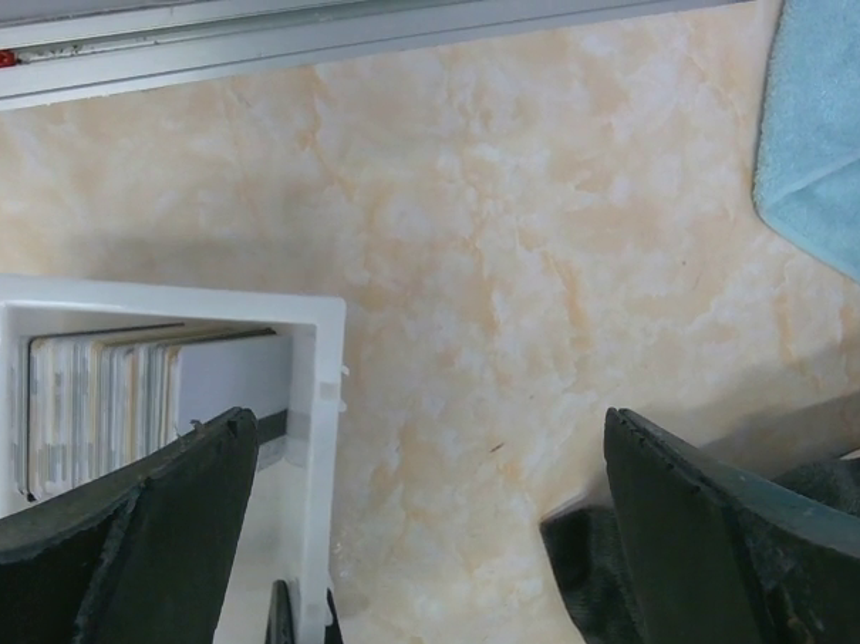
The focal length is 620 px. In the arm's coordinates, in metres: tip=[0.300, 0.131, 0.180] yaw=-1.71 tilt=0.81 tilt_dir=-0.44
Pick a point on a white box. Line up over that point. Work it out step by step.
White box: at (24, 306)
Going straight down, the gripper lands at: (328, 347)
Error right in the image ~ -0.110 m
Error up in the image ~ 0.026 m
Image right, in the arm's axes = (cos(yaw), sin(yaw)) = (cos(-1.71), sin(-1.71)) = (-0.139, -0.990)
Image up, in the arm's axes = (-sin(yaw), cos(yaw)) = (0.990, -0.139)
Move = error right * image right + error up * image up = -0.110 * (-0.139, -0.990) + 0.026 * (0.990, -0.139) = (0.041, 0.105) m
Target = tip + move = (0.300, 0.131) + (0.041, 0.105) = (0.341, 0.236) m
Distance to move = sqrt(0.041**2 + 0.105**2) = 0.113 m
Already lined up (within 0.02 m)? 0.113 >= 0.02, so no
